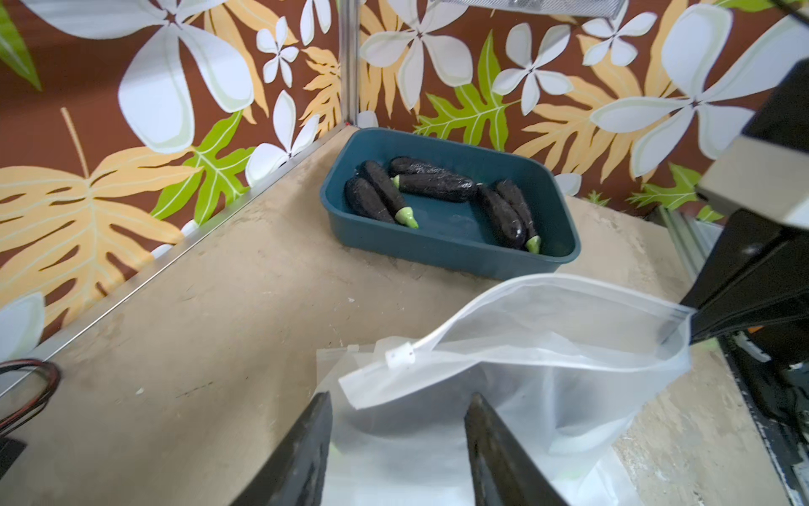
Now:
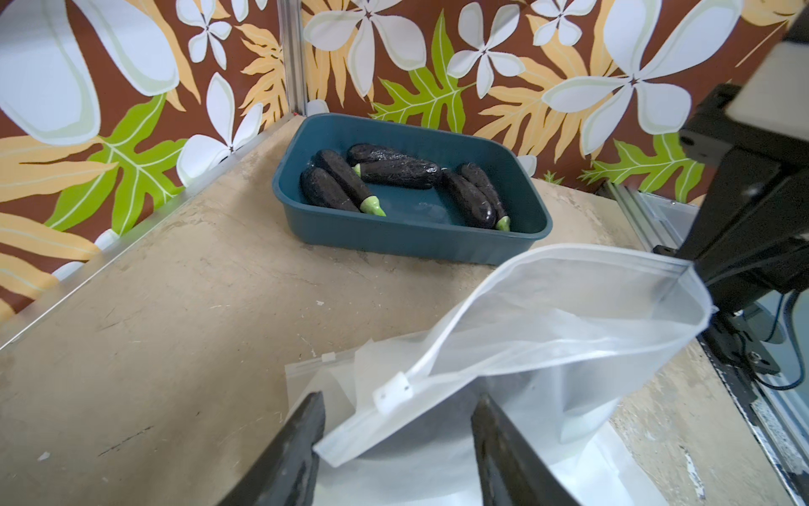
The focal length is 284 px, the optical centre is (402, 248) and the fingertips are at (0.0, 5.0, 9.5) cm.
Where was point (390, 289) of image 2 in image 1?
[414, 295]
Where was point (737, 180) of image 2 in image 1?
[738, 239]
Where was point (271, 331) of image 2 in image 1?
[308, 319]
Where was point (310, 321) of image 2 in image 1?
[341, 315]
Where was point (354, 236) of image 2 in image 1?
[386, 243]
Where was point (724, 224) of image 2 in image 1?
[725, 279]
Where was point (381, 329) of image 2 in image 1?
[401, 330]
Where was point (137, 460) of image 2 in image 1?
[202, 406]
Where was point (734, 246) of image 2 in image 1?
[735, 300]
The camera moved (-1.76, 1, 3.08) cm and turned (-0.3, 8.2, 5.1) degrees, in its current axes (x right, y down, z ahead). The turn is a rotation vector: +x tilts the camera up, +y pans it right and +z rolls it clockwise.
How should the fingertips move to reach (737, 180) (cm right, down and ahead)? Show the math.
Match in image 1: (738, 239)
Lens distortion: small
With the camera's turn undone = (738, 239) rotated by (0.3, -8.2, -5.1) degrees = (652, 215)
Shift in x = 652 - 737 = -85 px
Pixels from centre = 652 - 402 = 250 px
Depth = (focal length · move right - pixels from centre · move ahead) / shift = (284 · (-1.76) - 250 · 3.08) / (-85) = (-499.84 - 770) / (-85) = -1269.84 / (-85) = 14.9 cm
Right of the camera ≈ 17.7 cm
Down from the camera ≈ -3.4 cm
From the fingertips = (right, down, depth) - fingertips = (17.7, -3.4, 14.9) - (0.0, 5.0, 9.5) = (17.7, -8.4, 5.4) cm
Between the fingers? no
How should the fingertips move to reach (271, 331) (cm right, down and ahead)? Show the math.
Match in image 1: (308, 319)
Lens distortion: small
With the camera's turn undone = (308, 319) rotated by (0.3, -8.2, -5.1) degrees = (268, 332)
Shift in x = 268 - 271 = -3 px, too small to triangulate
Estimated depth ≈ 28.1 cm
Right of the camera ≈ -13.0 cm
Down from the camera ≈ 7.7 cm
From the fingertips = (right, down, depth) - fingertips = (-13.0, 7.7, 28.1) - (0.0, 5.0, 9.5) = (-13.0, 2.7, 18.6) cm
Between the fingers? no
